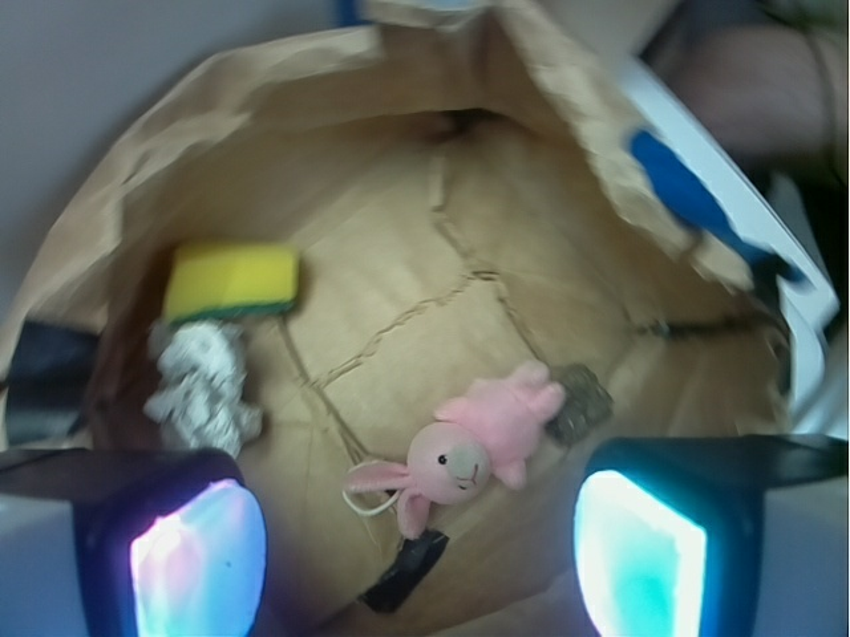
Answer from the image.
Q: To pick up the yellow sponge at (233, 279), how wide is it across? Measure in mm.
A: 33
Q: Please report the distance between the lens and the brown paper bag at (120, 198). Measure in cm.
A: 13.4
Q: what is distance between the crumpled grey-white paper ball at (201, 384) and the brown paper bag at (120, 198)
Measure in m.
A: 0.078
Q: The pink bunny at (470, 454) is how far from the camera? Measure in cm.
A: 18.3
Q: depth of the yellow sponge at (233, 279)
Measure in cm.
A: 19.2
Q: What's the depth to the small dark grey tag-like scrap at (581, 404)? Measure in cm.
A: 19.9
